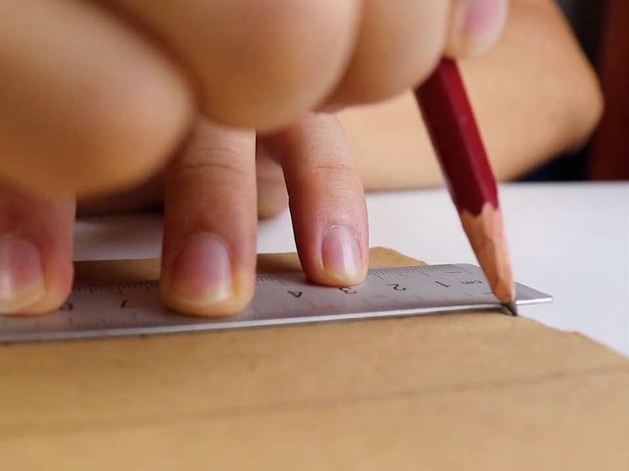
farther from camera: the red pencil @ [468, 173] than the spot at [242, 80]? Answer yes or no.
Yes

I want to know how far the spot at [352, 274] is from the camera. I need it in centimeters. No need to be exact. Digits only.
17

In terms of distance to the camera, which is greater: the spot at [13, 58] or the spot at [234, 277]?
spot at [234, 277]

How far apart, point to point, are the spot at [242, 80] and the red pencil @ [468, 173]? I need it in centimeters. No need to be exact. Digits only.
7

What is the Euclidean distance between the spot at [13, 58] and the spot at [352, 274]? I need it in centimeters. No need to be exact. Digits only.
9

